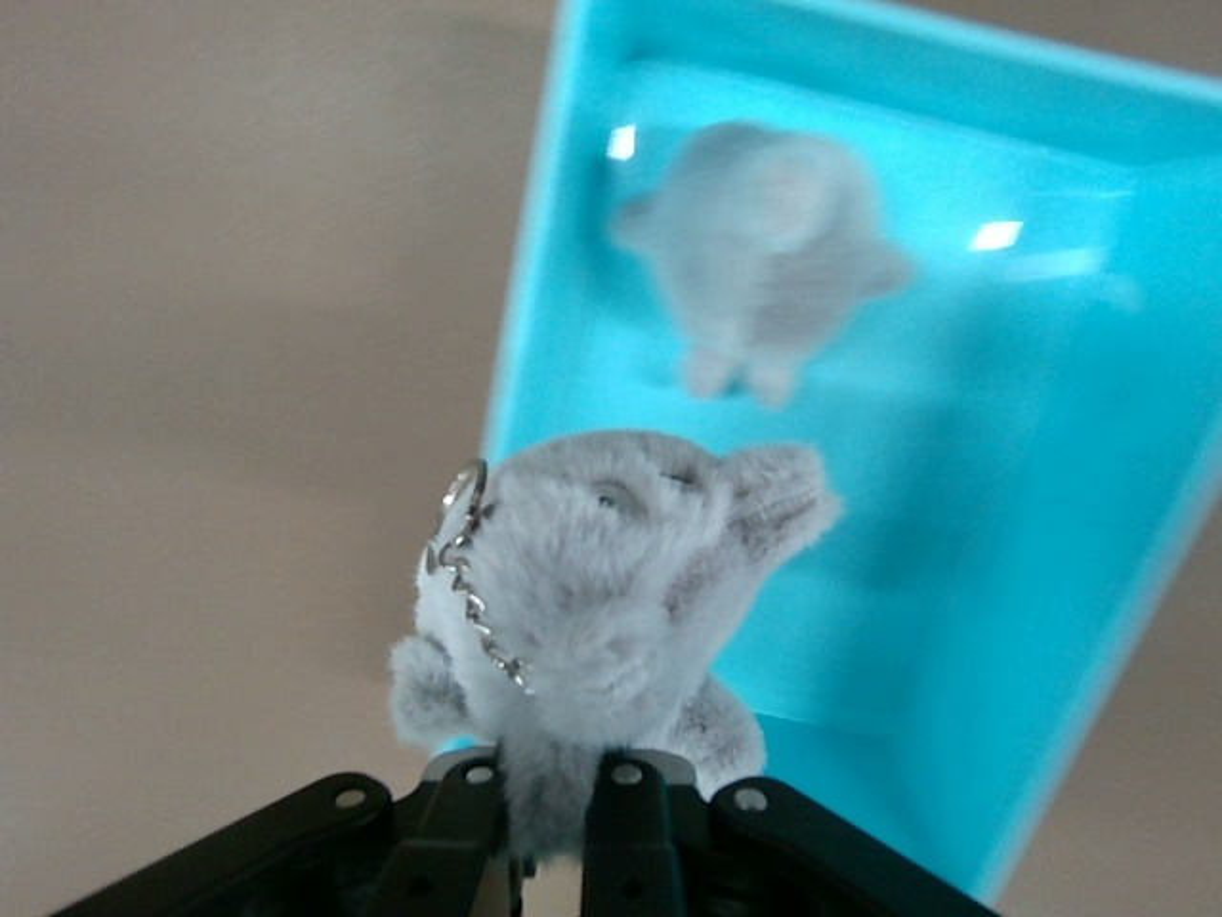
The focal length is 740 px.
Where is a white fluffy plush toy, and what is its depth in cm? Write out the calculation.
Position in the image: (587, 577)
Edges: (533, 856), (659, 433)
Apparent span = √((659 - 533)² + (856 - 433)²) = 441 px
Real span ≈ 8.5 cm
Depth = focal length · real span / apparent span = 740 · 8.5 / 441 = 14.3 cm
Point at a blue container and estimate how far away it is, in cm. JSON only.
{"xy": [1012, 415], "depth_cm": 34.7}
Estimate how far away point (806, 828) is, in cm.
10.3
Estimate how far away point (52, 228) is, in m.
0.34
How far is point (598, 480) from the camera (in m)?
0.15
